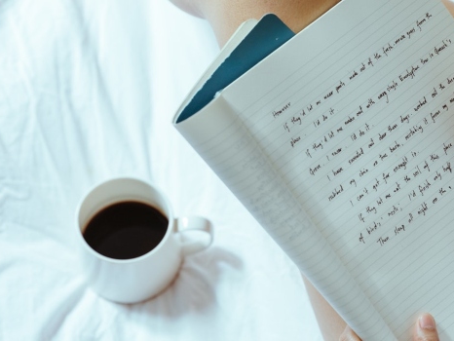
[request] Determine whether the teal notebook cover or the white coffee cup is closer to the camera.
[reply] The teal notebook cover is closer to the camera.
